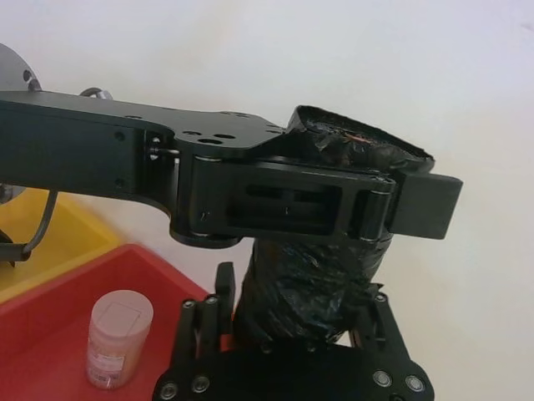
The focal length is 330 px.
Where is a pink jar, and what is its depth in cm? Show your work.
Location: (121, 317)
Endpoints: (89, 332), (142, 345)
Apparent size = √((142 − 89)² + (345 − 332)²) = 55 px
True size ≈ 4.4 cm
Depth = focal length × true size ÷ apparent size = 330 × 4.4 ÷ 55 = 26.4 cm
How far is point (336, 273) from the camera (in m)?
0.109
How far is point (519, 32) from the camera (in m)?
0.191
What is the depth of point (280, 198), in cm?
9.1
